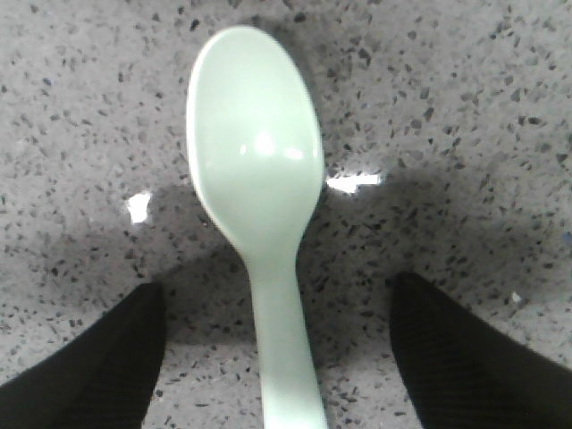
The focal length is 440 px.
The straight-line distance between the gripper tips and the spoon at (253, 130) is 2 inches.
